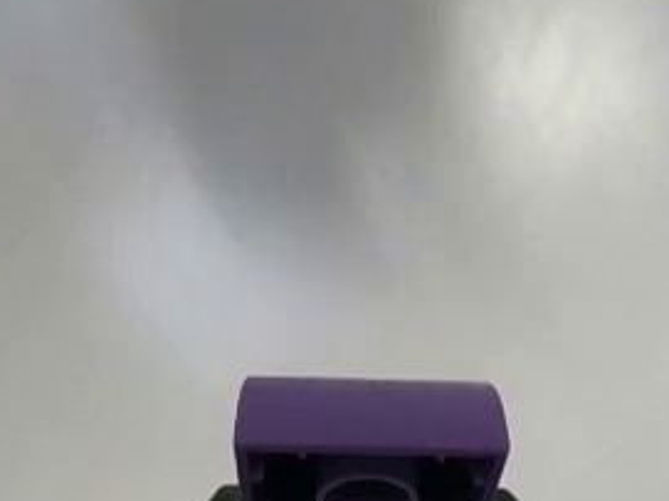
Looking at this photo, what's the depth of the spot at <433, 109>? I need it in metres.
approx. 0.222 metres
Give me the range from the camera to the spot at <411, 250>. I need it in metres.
approx. 0.238 metres
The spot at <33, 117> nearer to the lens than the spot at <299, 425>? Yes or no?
no
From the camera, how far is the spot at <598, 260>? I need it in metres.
approx. 0.236 metres
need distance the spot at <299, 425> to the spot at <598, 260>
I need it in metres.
approx. 0.143 metres
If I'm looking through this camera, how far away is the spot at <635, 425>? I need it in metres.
approx. 0.258 metres
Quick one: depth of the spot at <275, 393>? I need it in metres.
approx. 0.117 metres
